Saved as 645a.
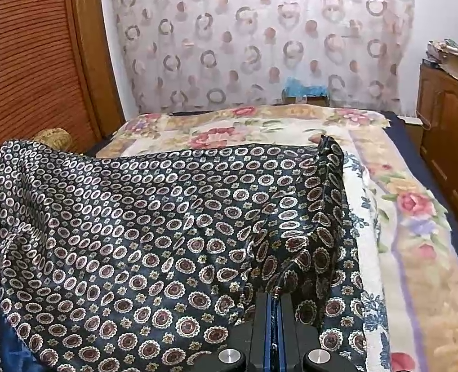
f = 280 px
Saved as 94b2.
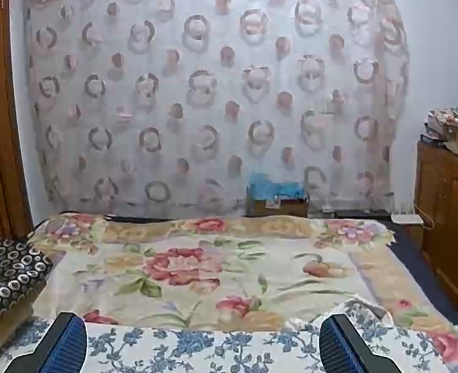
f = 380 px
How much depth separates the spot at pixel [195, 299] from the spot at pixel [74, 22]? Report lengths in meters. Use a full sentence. The extra depth of the spot at pixel [74, 22] over the spot at pixel [195, 299] is 1.1m.
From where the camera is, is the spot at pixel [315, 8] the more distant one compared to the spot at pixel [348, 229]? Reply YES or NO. YES
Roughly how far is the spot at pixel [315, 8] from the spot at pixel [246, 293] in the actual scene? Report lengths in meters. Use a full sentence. The spot at pixel [315, 8] and the spot at pixel [246, 293] are 1.7m apart.
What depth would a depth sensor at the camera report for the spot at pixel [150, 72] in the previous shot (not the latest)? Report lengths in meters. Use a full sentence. The photo places the spot at pixel [150, 72] in the previous shot (not the latest) at a depth of 2.2m.
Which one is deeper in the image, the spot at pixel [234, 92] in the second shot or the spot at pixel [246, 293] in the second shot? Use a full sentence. Measured from the camera, the farther of the spot at pixel [246, 293] in the second shot and the spot at pixel [234, 92] in the second shot is the spot at pixel [234, 92] in the second shot.
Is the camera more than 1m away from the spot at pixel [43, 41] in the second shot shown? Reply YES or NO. YES
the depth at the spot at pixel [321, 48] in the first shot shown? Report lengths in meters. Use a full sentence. The estimated depth of the spot at pixel [321, 48] in the first shot shown from the camera is 1.7m.
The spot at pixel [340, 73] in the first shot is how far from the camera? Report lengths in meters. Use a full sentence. In camera coordinates, the spot at pixel [340, 73] in the first shot has a depth of 1.8m.
